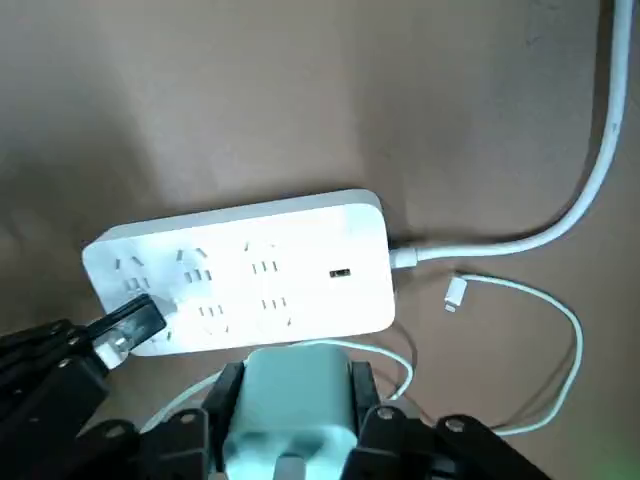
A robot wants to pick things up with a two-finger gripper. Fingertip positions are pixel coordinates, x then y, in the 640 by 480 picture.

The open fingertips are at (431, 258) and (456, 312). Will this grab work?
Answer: Yes

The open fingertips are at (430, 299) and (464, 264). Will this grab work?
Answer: Yes

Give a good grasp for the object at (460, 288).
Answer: [[432, 271], [466, 296]]

